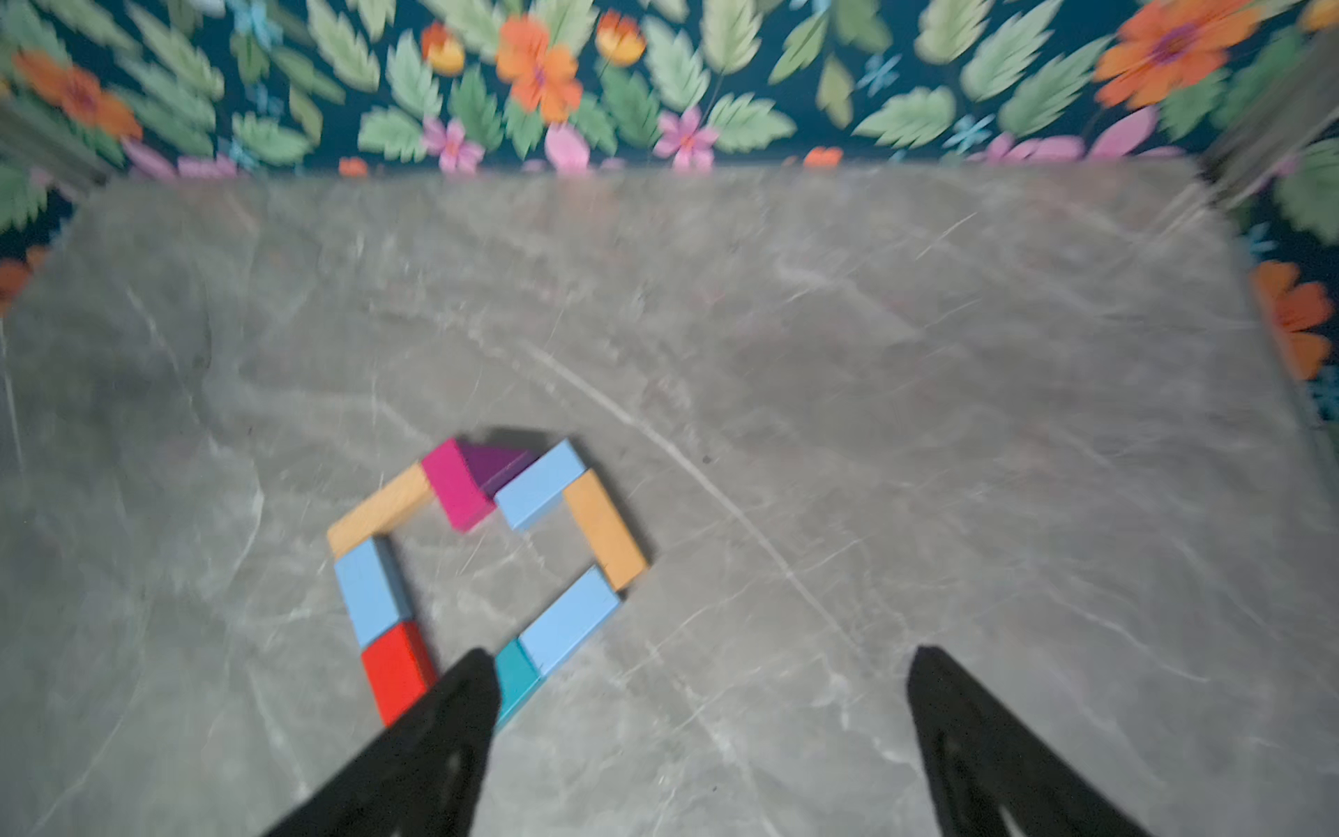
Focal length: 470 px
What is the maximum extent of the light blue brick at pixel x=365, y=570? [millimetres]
60 mm
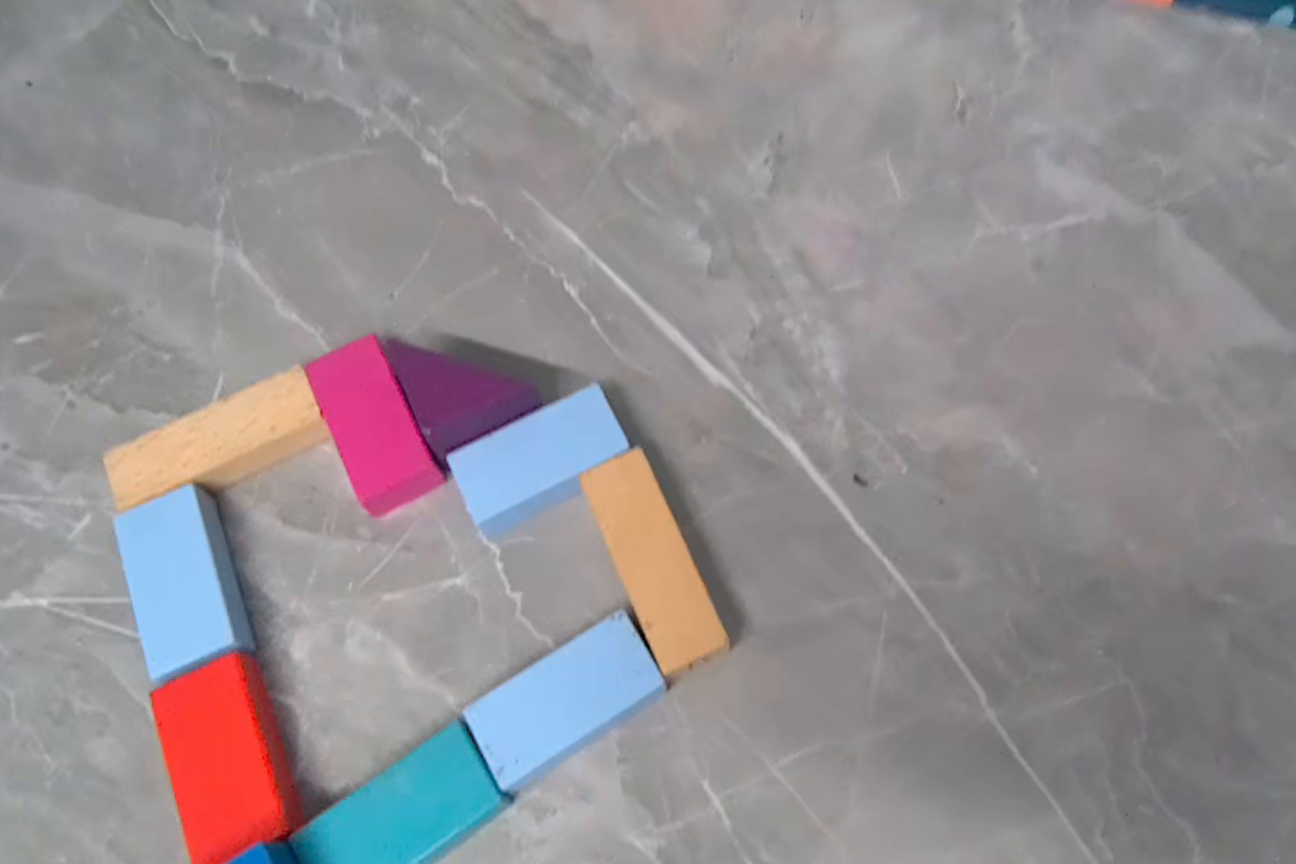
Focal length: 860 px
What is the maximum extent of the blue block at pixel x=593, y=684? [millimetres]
62 mm
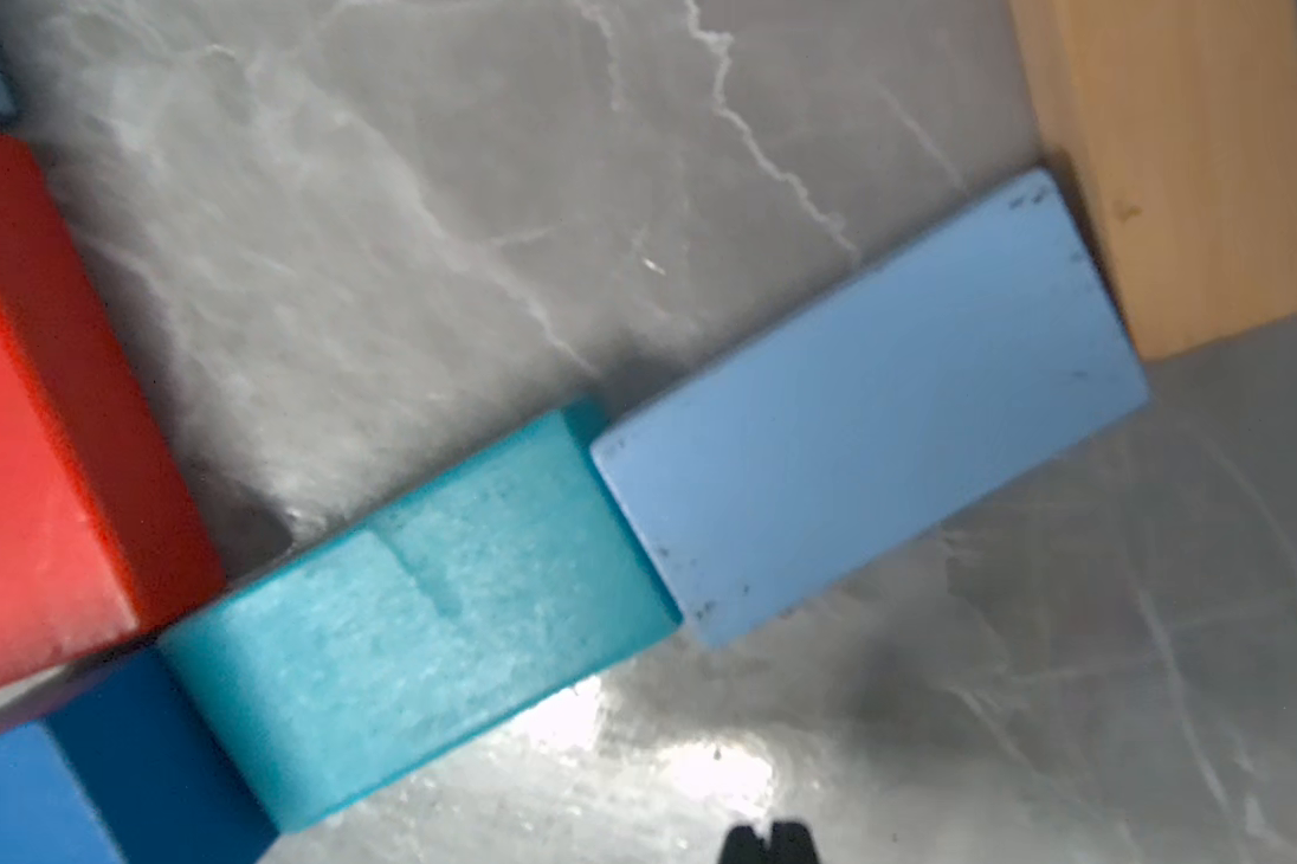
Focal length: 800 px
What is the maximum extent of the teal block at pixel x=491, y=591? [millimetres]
59 mm
